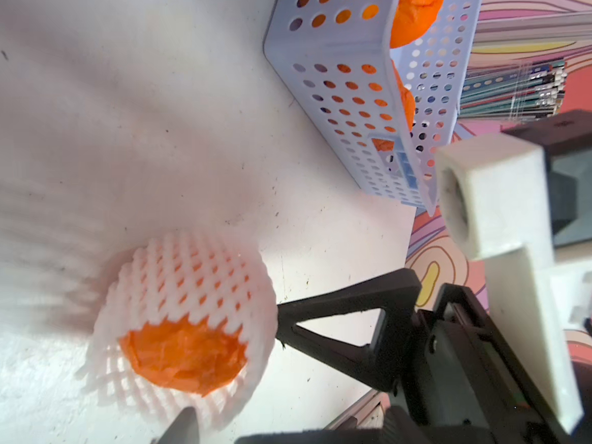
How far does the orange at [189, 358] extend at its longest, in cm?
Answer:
4.7
